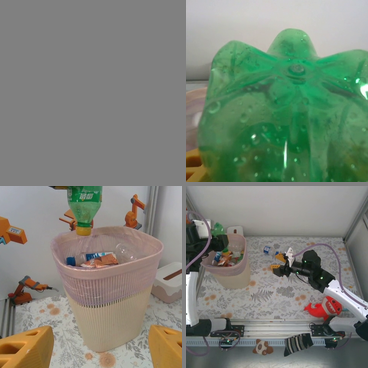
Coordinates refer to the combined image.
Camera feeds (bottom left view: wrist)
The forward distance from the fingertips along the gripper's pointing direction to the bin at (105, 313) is 0.208 m.
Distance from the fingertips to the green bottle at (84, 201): 0.238 m.
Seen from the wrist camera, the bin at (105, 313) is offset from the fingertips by 0.012 m to the right.
